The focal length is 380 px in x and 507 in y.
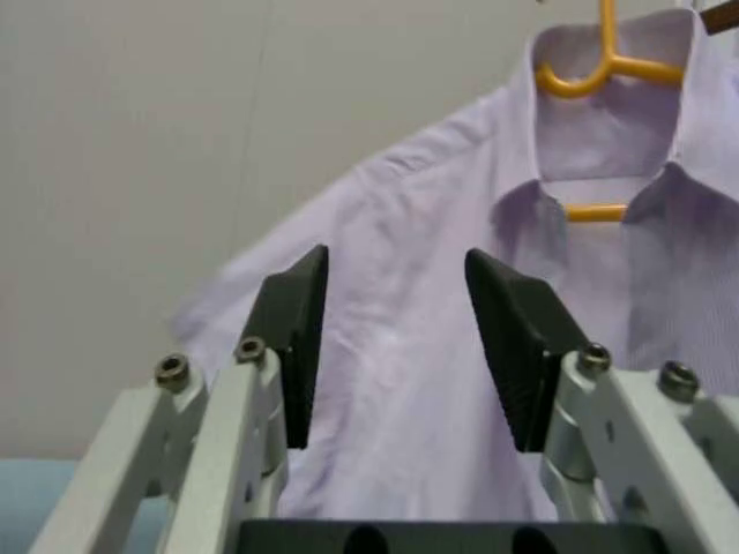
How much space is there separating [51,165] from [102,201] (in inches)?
2.42

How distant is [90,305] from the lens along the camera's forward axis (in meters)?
0.506

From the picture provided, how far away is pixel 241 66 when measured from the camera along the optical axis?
580mm

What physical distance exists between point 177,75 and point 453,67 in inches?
20.03

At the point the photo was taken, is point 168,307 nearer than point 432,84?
Yes

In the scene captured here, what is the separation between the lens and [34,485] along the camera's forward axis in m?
0.463

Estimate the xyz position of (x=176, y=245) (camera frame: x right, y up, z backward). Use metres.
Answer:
(-0.281, 0.038, -0.555)

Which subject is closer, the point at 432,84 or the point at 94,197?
the point at 94,197

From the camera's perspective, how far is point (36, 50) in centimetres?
46.7

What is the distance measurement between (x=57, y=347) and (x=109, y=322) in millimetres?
62

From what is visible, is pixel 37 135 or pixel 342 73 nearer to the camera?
pixel 37 135

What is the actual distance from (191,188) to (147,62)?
13.8 centimetres

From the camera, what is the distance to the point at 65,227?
489mm

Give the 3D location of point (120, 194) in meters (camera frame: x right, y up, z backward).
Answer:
(-0.339, 0.088, -0.517)

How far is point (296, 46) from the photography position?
2.025 ft

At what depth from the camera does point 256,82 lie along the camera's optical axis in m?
0.591

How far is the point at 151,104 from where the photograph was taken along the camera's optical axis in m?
0.528
